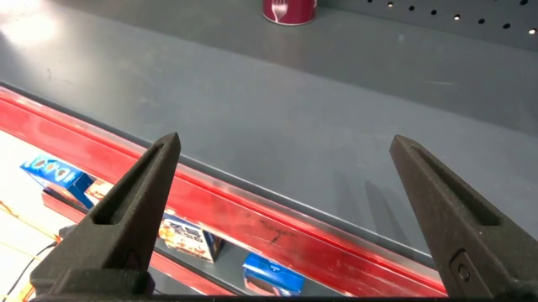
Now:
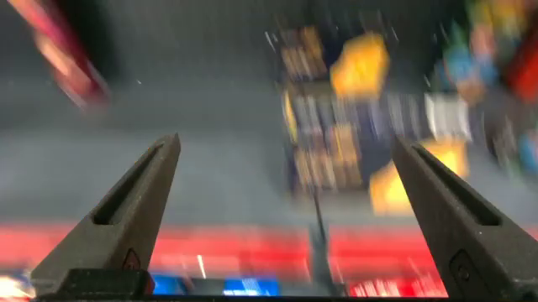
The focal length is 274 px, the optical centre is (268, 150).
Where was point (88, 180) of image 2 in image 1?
[311, 126]
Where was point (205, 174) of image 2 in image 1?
[522, 183]
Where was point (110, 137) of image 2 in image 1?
[330, 67]
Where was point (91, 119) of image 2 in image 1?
[296, 32]
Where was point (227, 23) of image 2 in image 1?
out of view
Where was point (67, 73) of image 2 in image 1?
out of view
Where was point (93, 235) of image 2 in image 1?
on the gripper
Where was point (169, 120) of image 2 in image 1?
[417, 65]
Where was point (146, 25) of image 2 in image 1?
out of view
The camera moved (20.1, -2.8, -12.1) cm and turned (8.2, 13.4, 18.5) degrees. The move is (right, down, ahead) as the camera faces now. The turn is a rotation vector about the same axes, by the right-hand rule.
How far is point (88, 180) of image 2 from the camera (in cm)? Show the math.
Match in image 1: (311, 126)
Lens distortion: small
Corrected for the turn = (311, 126) rotated by (-8.2, -13.4, -18.5) degrees = (244, 163)
Shift in x = 244 − 88 = 156 px
Pixels from centre = 244 − 268 = -24 px
Depth = (focal length × move right − pixels from centre × move ahead) / shift = (274 × 20.1 − (-24) × (-12.1)) / 156 = (5507.4 − 290.4) / 156 = 5217 / 156 = 33.4 cm
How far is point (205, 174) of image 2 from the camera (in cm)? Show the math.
Match in image 1: (522, 183)
Lens distortion: small
Corrected for the turn = (522, 183) rotated by (-8.2, -13.4, -18.5) degrees = (428, 153)
Shift in x = 428 − 205 = 223 px
Pixels from centre = 428 − 268 = 160 px
Depth = (focal length × move right − pixels from centre × move ahead) / shift = (274 × 20.1 − 160 × (-12.1)) / 223 = (5507.4 − (-1936)) / 223 = 7443.4 / 223 = 33.4 cm
